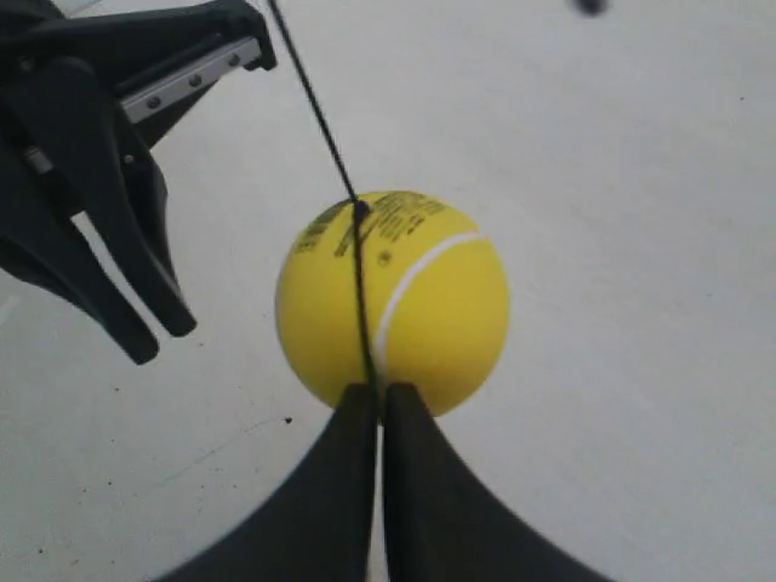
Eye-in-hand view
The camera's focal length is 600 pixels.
Side of the ball with respect to the end effector: left or right? Answer: Right
in the cam frame, jaws up or down toward the ball Answer: Up
Along the approach direction, how far is the ball past the fingertips (cm)? A rough figure will do. Answer: 1 cm
